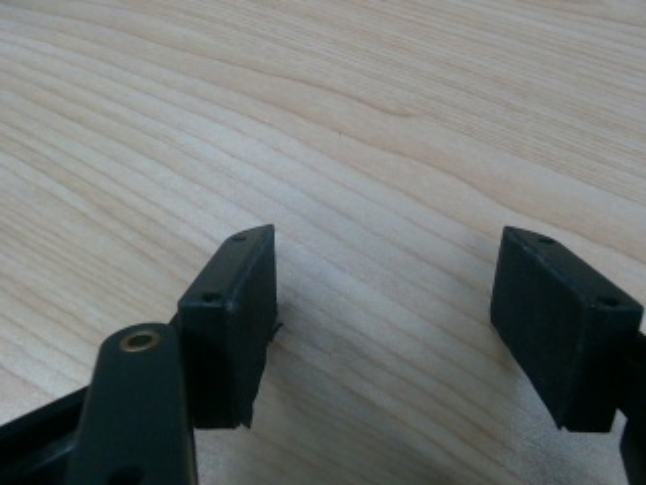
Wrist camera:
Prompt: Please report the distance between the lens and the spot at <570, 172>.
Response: 12.7 cm

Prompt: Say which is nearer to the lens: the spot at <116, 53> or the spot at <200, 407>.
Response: the spot at <200, 407>

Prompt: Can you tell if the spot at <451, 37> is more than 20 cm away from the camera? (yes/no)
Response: no

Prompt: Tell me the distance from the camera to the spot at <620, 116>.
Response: 13.8 cm

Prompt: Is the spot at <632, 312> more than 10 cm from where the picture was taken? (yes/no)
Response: no

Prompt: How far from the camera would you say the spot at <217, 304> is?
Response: 6.5 cm

